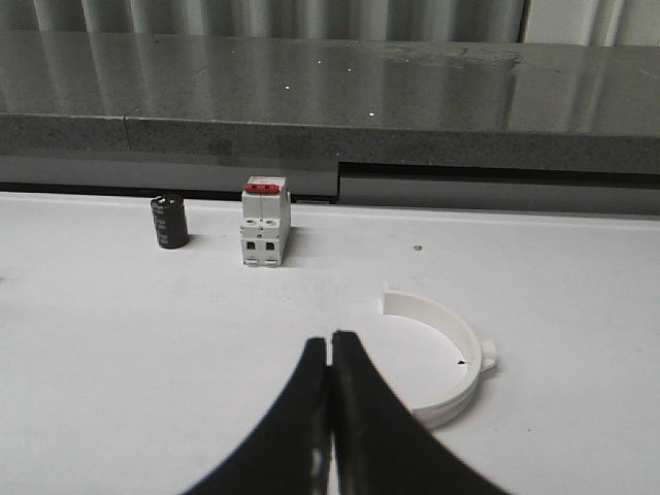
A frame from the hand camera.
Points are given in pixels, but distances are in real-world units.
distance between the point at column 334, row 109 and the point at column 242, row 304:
26.8cm.
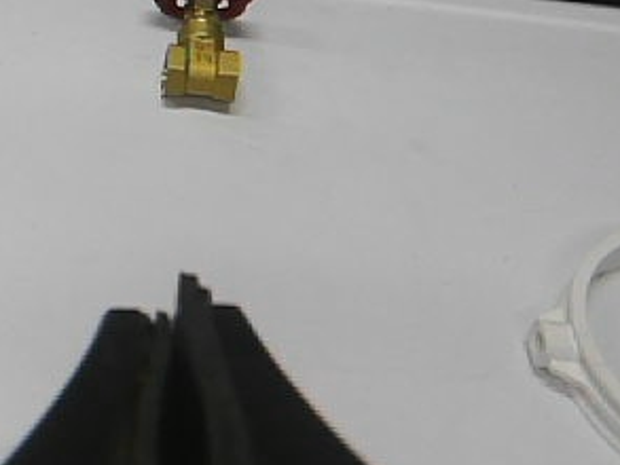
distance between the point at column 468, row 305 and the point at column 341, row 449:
35.5cm.
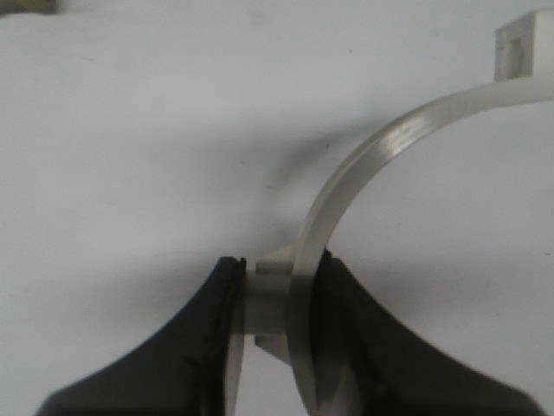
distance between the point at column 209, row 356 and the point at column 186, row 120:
14.4cm.
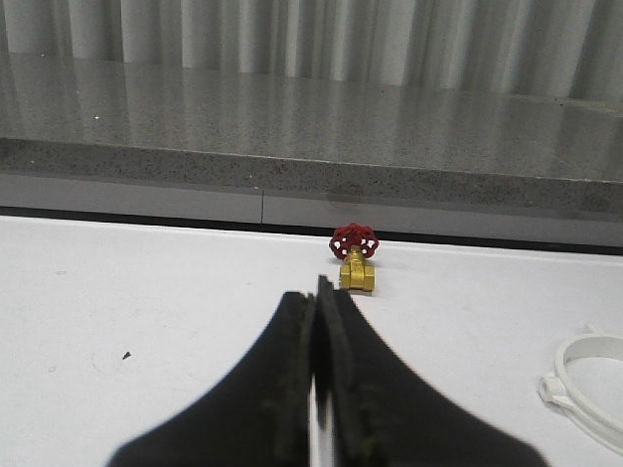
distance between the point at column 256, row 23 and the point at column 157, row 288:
76.6cm.
